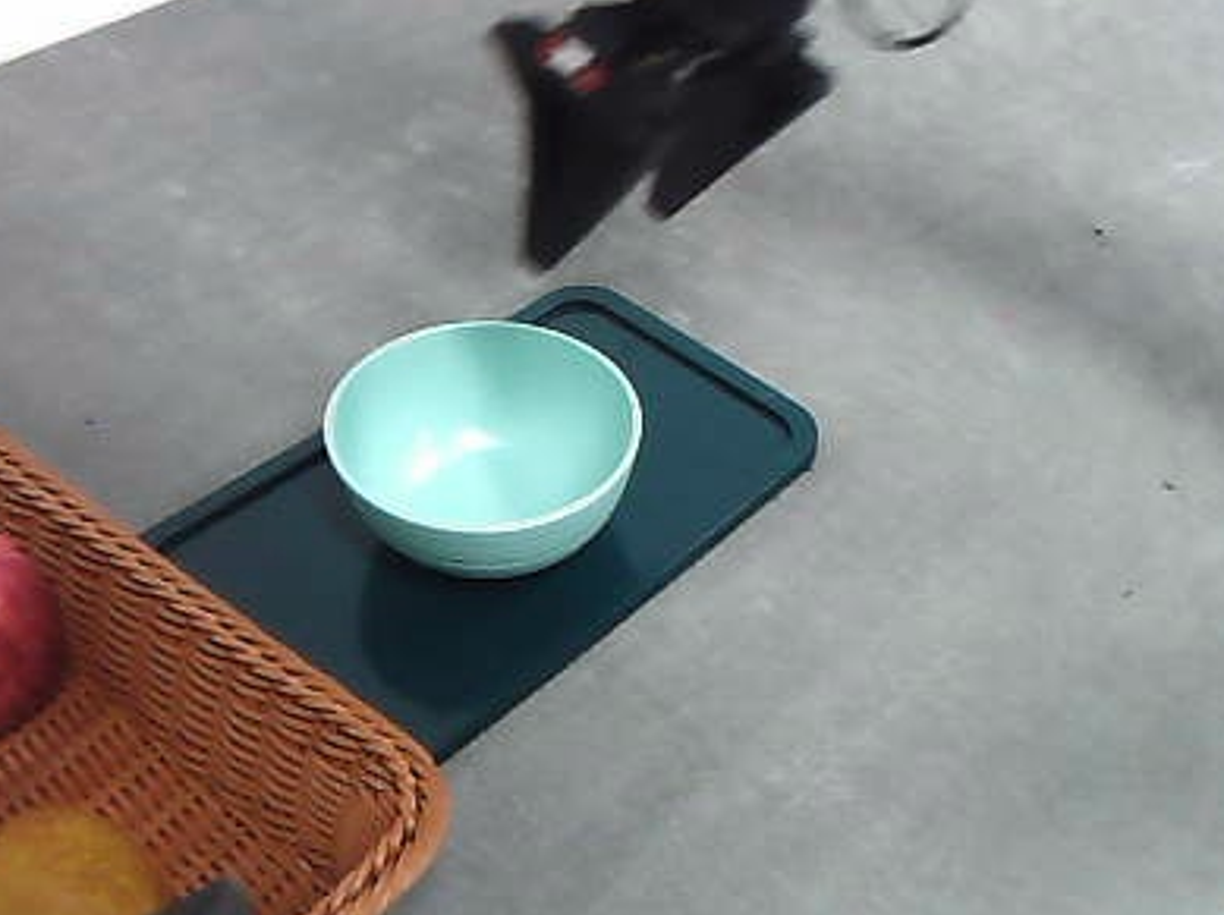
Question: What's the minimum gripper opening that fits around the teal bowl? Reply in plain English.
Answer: The span of the teal bowl from edge to edge is 4.7 inches.

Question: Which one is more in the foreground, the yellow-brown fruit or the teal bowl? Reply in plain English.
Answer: Depth-wise, of the yellow-brown fruit and the teal bowl, the nearer is the yellow-brown fruit.

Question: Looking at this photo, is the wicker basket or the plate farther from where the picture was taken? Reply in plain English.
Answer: Checking the wicker basket against the plate, the farther from the camera turns out to be the plate.

